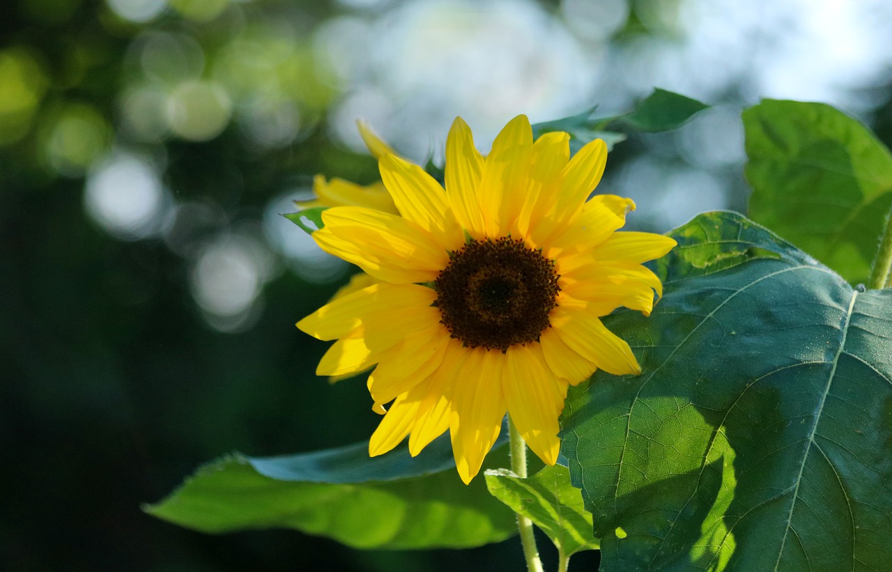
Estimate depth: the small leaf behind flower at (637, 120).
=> 43.6 cm
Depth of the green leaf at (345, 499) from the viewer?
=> 48.8 cm
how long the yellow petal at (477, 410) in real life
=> 4.3 cm
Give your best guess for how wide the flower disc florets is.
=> 4.1 cm
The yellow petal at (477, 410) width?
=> 1.6 cm
